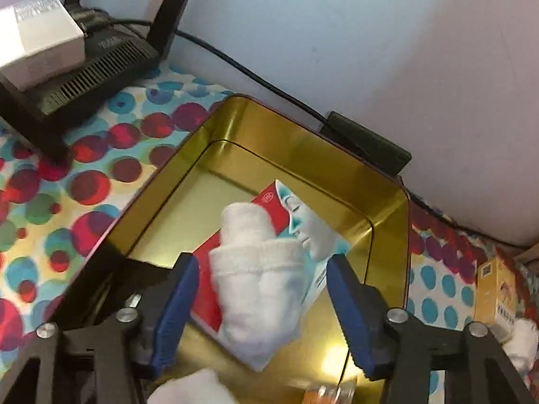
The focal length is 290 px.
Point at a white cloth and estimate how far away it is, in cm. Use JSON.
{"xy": [257, 269], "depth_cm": 11.7}
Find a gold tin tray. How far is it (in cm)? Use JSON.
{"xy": [246, 146], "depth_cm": 22.5}
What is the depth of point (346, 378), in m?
0.14
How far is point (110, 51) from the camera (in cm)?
20.5
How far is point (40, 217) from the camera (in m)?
0.15
